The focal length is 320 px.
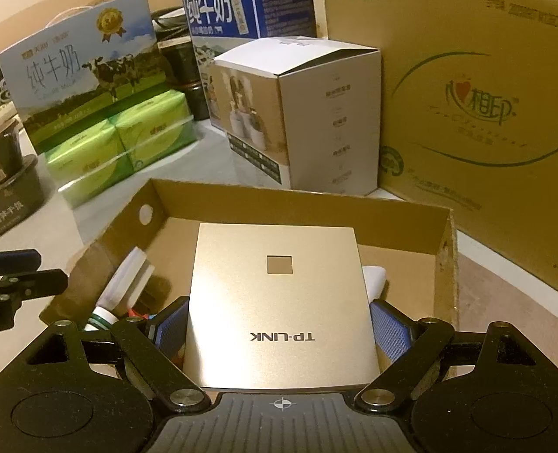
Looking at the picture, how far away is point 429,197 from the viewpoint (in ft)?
1.139

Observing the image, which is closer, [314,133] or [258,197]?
[314,133]

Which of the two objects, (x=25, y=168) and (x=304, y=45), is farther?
(x=25, y=168)

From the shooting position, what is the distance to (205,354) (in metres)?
0.109

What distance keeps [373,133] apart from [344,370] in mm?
295

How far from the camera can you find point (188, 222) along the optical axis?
0.397 meters

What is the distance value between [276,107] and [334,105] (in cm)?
6.3

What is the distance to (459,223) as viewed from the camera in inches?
12.84

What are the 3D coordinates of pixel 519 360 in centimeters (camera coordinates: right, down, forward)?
(6.5, 3.7, 6.5)

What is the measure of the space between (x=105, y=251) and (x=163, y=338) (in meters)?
0.262

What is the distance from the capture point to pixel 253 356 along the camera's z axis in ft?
0.362

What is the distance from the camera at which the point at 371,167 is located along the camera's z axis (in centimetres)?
37.3

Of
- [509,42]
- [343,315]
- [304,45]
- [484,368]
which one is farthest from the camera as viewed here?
[304,45]

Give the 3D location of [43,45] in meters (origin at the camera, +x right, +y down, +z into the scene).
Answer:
(-0.371, -0.284, 0.352)

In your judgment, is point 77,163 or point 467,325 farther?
point 77,163

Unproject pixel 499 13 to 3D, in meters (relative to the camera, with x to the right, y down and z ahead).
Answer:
(0.173, -0.168, 0.170)

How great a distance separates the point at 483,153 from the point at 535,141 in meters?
0.058

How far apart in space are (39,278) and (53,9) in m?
1.589

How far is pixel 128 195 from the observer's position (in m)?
0.471

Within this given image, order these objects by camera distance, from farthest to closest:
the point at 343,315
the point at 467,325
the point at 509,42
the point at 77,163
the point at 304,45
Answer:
the point at 77,163 → the point at 304,45 → the point at 467,325 → the point at 509,42 → the point at 343,315

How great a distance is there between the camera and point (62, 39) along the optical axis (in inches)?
14.50

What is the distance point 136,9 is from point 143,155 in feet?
0.853

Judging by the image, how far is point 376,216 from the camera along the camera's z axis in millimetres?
300
